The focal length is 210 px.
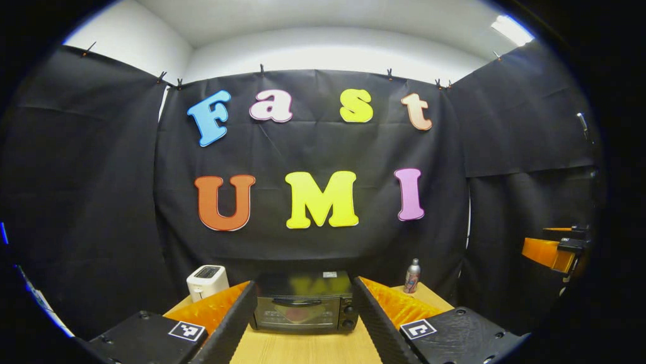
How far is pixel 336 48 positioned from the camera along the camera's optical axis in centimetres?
104.3

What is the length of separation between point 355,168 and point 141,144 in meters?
1.032

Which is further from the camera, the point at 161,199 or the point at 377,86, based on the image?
the point at 377,86

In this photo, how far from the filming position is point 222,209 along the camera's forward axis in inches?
32.52

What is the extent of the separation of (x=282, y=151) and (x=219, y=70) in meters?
0.757

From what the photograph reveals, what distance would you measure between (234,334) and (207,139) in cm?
101.1

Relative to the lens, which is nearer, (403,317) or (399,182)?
(403,317)

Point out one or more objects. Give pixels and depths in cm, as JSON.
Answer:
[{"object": "white toaster", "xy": [206, 281], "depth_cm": 53.7}, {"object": "black electric oven", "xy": [302, 306], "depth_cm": 43.2}]

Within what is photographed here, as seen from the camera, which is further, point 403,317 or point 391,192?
point 391,192

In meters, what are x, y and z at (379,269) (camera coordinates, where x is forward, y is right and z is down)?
(0.854, 0.278, 0.468)

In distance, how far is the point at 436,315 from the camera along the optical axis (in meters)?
0.066

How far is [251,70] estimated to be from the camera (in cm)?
95.8

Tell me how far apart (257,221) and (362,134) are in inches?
26.79

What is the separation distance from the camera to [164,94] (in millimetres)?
808

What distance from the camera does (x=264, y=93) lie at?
0.936 metres

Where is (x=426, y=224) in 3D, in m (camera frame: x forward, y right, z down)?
(0.917, 0.536, 0.237)

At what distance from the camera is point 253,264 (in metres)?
0.783

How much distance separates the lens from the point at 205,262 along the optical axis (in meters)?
0.754
